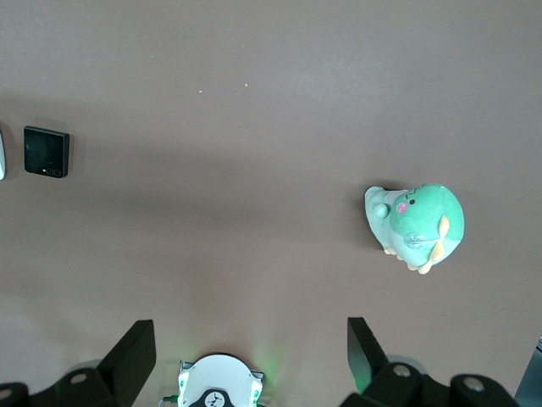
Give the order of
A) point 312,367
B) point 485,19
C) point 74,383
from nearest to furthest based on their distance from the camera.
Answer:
point 74,383
point 485,19
point 312,367

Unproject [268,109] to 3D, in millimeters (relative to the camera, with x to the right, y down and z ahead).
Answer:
(-7, -168, 579)

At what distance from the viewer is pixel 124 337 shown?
0.13 metres

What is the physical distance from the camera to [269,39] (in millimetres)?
547

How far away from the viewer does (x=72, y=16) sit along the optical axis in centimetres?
54.2

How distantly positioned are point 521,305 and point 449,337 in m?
0.16

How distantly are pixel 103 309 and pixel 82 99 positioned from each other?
1.413 feet

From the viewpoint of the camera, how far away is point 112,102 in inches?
22.83

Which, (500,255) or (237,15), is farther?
(500,255)

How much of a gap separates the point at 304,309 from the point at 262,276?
118mm

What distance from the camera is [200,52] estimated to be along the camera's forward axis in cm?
55.4

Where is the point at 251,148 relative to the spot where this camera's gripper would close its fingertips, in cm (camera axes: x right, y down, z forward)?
(-2.8, -16.2, 43.5)

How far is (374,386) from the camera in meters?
0.10

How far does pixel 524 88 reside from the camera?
560mm

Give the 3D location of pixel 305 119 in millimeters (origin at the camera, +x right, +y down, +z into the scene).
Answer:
(57, -152, 582)

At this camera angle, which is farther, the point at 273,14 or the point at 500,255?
the point at 500,255

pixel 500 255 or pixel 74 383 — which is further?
pixel 500 255

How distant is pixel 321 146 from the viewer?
59.5 cm

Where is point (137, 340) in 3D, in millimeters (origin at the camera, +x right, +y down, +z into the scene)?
(-54, 54, 131)

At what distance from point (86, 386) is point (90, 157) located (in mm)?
602

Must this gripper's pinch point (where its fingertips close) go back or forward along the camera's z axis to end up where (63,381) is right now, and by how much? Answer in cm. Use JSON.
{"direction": "back", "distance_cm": 6.1}

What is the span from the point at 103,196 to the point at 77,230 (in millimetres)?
95

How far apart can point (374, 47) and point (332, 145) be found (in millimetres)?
175

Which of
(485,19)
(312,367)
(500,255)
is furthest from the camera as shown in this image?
(312,367)

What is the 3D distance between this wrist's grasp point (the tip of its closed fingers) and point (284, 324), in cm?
57.5

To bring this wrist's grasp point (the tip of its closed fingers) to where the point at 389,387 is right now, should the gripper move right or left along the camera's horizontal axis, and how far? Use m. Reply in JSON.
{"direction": "right", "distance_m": 0.046}

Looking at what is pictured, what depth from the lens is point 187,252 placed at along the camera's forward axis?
2.165ft
